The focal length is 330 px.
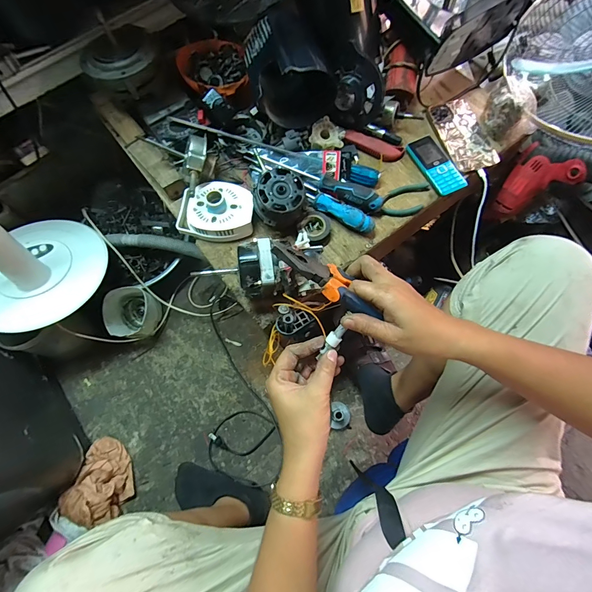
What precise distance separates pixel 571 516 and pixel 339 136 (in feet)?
1.931

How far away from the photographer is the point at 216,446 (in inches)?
30.16

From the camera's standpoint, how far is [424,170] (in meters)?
0.601

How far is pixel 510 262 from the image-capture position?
0.416 meters

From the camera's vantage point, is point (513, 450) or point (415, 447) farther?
point (415, 447)

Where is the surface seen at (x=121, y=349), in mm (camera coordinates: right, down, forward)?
(-445, 137, 848)

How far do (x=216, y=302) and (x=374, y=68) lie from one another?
0.590 metres

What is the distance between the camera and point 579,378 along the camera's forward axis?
12.14 inches

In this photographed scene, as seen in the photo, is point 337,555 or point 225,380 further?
point 225,380

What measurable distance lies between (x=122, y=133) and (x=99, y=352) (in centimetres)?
52.8

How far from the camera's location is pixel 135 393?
2.687ft

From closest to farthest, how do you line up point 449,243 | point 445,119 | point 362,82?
point 362,82, point 445,119, point 449,243

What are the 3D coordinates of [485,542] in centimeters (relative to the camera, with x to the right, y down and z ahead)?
(13.6, 17.7, 23.8)

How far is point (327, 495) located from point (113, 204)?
0.849m

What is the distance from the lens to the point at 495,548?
0.231 m

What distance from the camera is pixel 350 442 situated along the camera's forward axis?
0.756 m

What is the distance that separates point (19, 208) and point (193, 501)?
0.757 m

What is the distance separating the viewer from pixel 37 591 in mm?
293

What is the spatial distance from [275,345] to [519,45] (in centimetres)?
85.9

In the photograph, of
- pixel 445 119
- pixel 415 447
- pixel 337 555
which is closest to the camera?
pixel 337 555

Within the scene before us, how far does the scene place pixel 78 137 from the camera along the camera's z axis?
0.767 metres

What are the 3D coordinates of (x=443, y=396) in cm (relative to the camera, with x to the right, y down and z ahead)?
(21.3, 14.5, 47.8)

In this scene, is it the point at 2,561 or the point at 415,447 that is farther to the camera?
the point at 2,561
